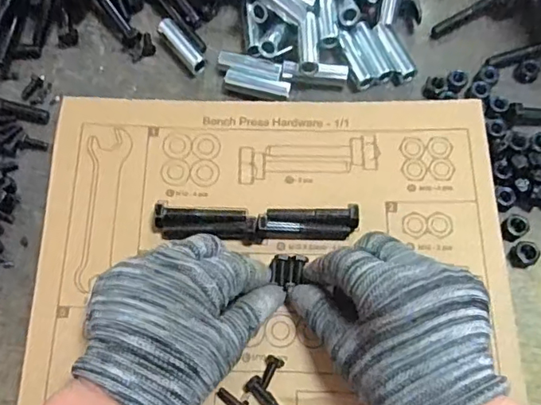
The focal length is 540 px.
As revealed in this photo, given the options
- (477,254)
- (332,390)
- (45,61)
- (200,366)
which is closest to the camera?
(200,366)

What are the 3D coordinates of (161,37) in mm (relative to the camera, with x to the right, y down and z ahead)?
(-87, -131, 439)

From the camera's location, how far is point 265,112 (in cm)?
39.9

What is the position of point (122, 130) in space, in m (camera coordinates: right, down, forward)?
(-0.106, -0.051, 0.385)

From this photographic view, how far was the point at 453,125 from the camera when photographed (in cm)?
39.4

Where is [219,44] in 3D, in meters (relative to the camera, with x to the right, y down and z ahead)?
(-0.042, -0.128, 0.447)

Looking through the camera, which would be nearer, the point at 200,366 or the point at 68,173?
the point at 200,366

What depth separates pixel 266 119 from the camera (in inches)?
15.62

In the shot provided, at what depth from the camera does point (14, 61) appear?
43.5 cm

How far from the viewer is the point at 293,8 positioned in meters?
0.431

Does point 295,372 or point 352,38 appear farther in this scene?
point 352,38

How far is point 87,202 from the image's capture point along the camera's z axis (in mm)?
360

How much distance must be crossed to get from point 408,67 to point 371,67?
0.092 feet

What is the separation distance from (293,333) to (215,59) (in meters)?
0.229

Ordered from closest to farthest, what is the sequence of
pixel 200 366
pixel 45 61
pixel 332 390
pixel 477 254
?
pixel 200 366, pixel 332 390, pixel 477 254, pixel 45 61

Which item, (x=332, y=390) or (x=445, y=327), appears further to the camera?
(x=332, y=390)

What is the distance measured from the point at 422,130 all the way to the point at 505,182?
0.230 ft

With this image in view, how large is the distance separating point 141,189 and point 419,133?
7.86 inches

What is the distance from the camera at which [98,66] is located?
0.436 meters

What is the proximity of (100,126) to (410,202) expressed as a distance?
8.77 inches

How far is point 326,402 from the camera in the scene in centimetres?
31.8

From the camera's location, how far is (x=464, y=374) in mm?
269

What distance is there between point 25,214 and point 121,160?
0.266 ft
